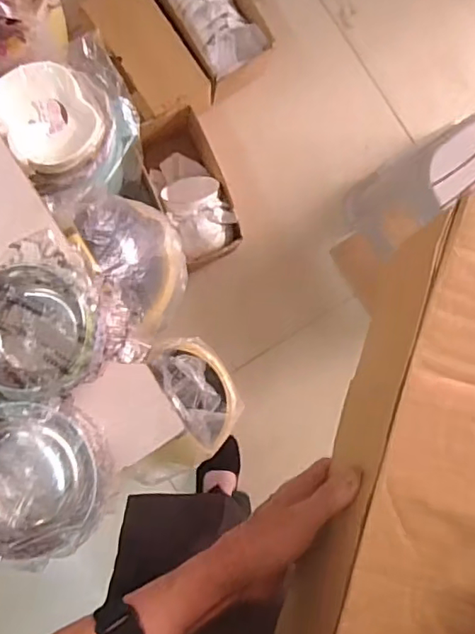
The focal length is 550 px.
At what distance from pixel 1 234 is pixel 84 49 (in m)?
0.414

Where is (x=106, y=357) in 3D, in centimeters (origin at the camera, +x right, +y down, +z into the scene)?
(-14.8, 4.8, 58.1)

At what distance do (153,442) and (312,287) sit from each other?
64.4cm

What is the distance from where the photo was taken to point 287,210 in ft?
3.973

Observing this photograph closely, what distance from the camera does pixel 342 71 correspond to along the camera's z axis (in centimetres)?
123.0

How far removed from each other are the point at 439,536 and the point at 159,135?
0.953 m

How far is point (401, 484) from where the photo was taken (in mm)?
327

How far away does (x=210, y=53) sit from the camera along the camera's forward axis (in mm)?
1122

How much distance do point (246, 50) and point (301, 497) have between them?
3.180ft

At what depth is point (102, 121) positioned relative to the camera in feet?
2.783

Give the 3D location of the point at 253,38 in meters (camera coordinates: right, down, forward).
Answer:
(0.014, -0.529, 1.128)

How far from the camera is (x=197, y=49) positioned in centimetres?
111.9

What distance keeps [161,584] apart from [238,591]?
55mm

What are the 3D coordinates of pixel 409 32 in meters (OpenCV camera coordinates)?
(0.337, -0.579, 1.264)

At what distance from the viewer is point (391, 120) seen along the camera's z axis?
3.991ft

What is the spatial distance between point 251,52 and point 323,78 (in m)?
0.182

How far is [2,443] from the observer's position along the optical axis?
0.523m

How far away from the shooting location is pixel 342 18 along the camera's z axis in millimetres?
1242
